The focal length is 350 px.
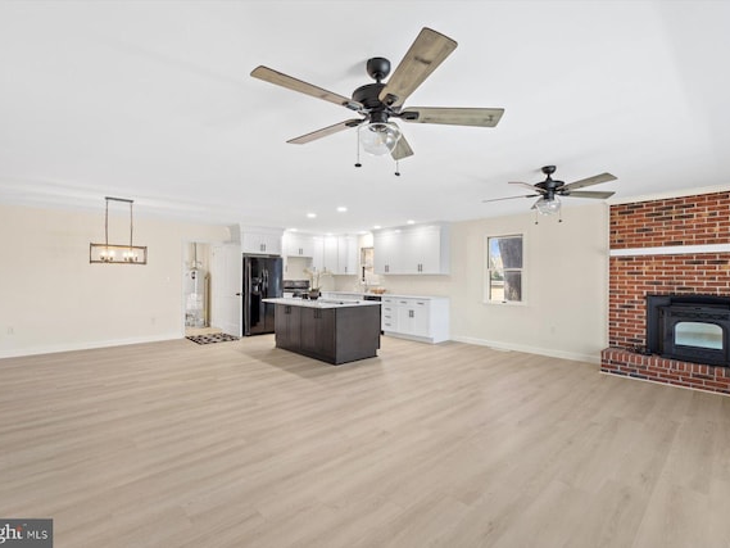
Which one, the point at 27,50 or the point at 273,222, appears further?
the point at 273,222

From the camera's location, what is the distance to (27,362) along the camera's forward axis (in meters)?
5.47

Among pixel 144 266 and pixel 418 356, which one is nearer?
pixel 418 356

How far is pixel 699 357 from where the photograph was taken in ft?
14.2

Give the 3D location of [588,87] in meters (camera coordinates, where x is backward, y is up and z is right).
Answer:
(-2.11, 1.14, 1.37)

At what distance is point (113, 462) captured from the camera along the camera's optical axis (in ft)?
8.51

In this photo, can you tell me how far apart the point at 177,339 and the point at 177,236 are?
85.3 inches

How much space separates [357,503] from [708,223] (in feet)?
17.9

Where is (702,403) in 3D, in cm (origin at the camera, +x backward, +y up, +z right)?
(-371, -141, 368)

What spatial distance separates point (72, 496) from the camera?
220 centimetres

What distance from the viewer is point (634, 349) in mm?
4918

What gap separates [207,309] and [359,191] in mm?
6794

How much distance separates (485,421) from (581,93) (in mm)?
2757

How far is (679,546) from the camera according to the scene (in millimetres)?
1747

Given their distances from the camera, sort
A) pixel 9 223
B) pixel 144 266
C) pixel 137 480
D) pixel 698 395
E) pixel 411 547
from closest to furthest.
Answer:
pixel 411 547 < pixel 137 480 < pixel 698 395 < pixel 9 223 < pixel 144 266

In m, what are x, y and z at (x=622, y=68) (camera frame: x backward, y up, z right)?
(-1.91, 1.14, 1.44)

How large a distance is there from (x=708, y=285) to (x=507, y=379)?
2851 millimetres

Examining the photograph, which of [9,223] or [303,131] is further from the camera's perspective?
[9,223]

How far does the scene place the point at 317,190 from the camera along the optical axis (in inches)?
185

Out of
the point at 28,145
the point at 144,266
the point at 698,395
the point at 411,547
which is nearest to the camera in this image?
the point at 411,547

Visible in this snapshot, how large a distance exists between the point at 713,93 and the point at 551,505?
273 centimetres

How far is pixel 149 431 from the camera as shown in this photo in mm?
3084

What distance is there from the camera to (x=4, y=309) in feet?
19.0
